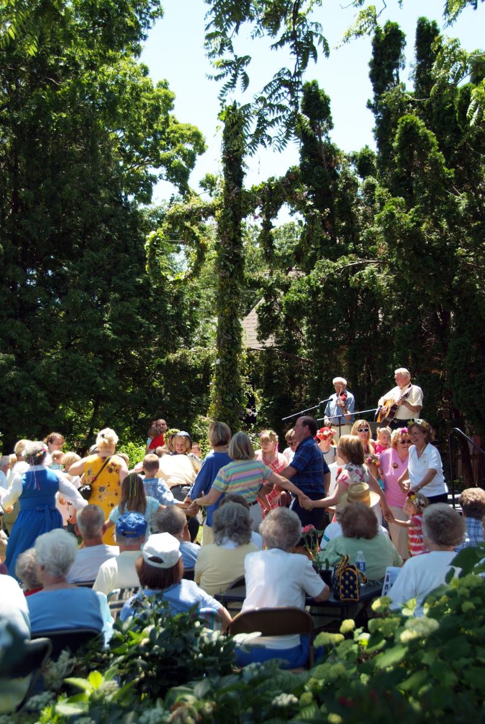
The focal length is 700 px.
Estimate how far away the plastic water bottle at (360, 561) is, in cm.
424.2
